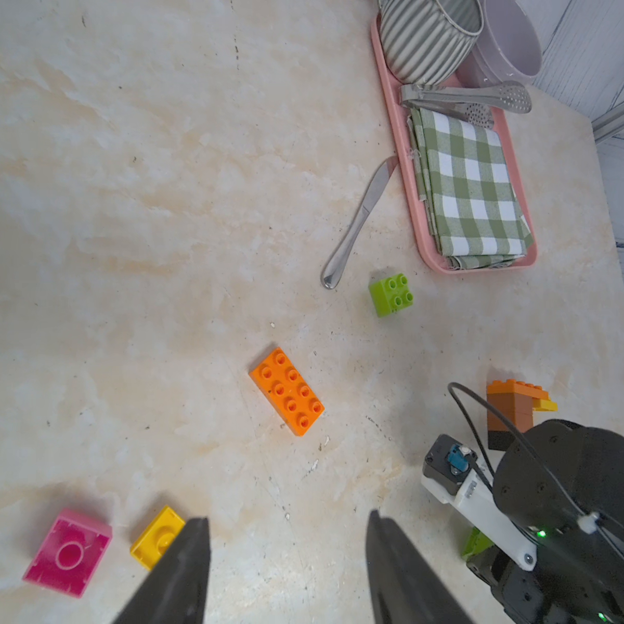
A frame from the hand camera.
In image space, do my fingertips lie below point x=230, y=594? no
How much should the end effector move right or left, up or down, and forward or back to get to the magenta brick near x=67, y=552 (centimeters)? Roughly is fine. left 12 centimeters, then down 10 centimeters, then forward 6 centimeters
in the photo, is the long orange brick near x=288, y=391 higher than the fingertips yes
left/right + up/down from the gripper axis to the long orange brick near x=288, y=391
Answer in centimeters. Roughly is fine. right 1 centimeter, then down 8 centimeters
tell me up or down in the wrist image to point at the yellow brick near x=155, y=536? down
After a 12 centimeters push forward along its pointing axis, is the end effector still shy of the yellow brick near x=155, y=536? no
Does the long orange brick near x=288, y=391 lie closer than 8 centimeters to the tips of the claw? no
